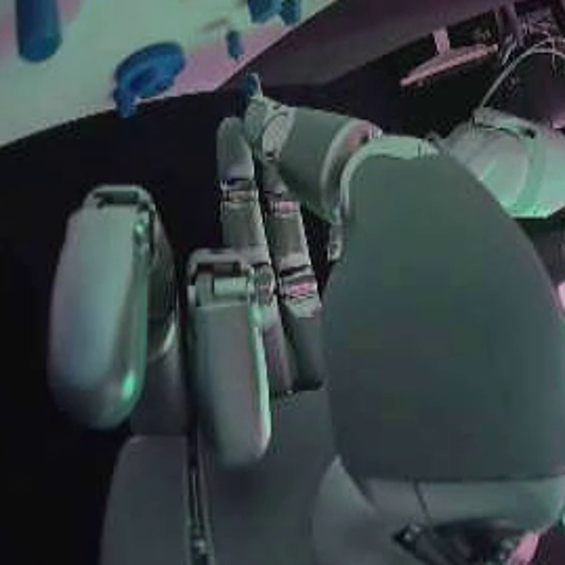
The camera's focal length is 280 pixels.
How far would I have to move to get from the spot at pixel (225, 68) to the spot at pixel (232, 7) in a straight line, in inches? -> Approx. 5 inches
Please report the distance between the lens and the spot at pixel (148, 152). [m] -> Approx. 0.31 metres
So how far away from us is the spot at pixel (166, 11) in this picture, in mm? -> Approx. 147 millimetres
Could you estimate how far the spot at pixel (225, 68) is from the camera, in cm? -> Approx. 30 centimetres
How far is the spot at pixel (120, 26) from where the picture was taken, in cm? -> Approx. 14 centimetres
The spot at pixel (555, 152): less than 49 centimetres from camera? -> Yep
